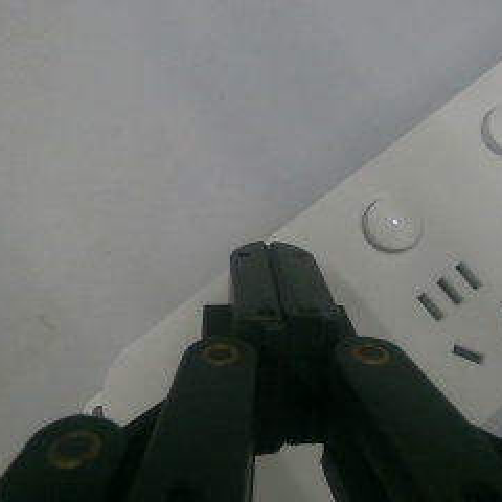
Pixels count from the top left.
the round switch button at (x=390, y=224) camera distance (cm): 11.8
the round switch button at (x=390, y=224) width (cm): 1.4
